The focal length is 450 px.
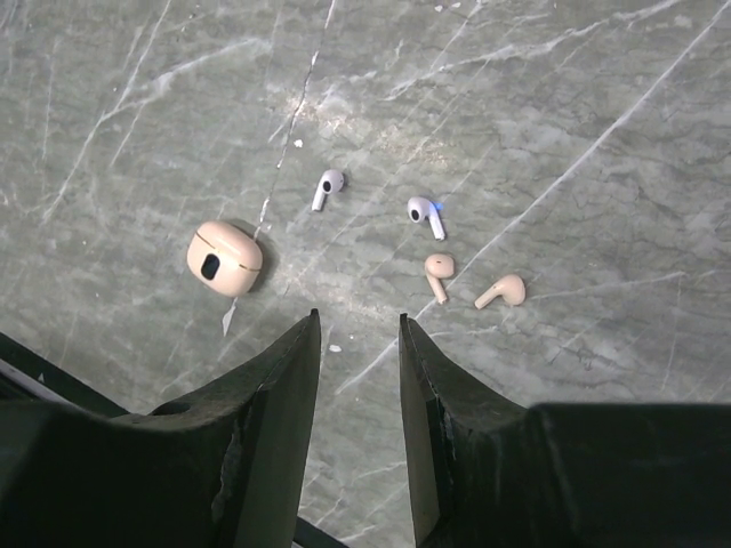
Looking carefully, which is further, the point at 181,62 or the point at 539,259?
the point at 181,62

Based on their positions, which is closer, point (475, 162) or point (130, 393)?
point (475, 162)

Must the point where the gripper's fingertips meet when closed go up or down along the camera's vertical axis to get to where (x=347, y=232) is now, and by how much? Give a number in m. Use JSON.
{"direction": "up", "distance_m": 0.045}

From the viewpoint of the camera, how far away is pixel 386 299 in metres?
0.298

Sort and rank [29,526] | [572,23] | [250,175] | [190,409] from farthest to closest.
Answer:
[250,175], [572,23], [190,409], [29,526]

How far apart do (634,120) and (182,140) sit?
0.985ft

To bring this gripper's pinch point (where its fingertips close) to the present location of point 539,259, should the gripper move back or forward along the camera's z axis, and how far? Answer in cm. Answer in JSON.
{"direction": "forward", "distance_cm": 11.9}

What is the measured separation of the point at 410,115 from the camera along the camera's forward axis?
0.925 feet

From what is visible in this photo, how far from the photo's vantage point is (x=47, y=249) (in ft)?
1.257

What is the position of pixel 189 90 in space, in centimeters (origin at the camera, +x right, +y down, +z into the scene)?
(-13.5, -13.3, 32.7)

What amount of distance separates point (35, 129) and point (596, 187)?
0.434m

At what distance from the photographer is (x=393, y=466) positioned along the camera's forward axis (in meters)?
0.307

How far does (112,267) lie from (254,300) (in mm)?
133

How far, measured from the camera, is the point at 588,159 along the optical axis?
0.255 m

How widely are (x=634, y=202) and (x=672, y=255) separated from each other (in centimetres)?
3.6

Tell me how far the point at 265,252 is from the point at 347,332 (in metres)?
0.082

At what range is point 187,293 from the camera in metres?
0.344

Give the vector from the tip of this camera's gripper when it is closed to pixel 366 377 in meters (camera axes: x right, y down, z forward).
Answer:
(0.000, 0.054, 0.158)

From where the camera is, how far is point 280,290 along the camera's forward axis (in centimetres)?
32.0

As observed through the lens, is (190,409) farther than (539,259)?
No

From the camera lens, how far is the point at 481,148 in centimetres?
27.2

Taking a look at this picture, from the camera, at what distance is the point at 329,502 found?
325 millimetres

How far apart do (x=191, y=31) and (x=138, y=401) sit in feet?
0.959

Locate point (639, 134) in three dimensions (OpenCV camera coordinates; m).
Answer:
(0.147, -0.076, 0.246)

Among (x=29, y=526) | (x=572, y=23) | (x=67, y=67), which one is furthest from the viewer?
(x=67, y=67)

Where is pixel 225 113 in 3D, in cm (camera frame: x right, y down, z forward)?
(-10.6, -11.3, 32.0)

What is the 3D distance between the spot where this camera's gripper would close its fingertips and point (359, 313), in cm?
15.5
